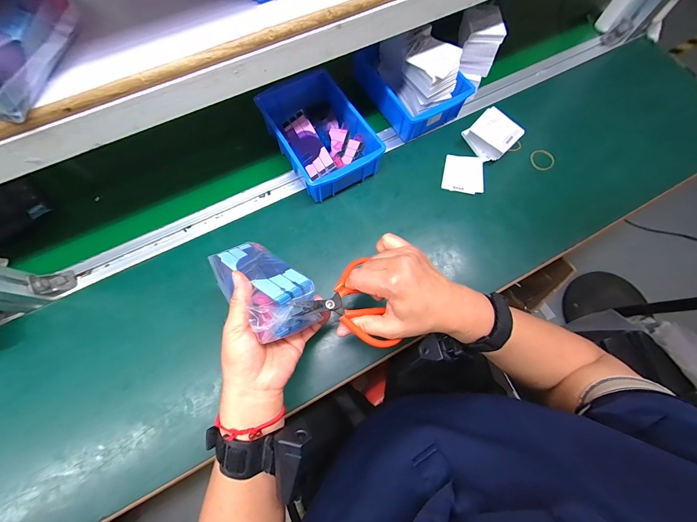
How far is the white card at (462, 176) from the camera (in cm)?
52.1
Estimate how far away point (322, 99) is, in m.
0.464
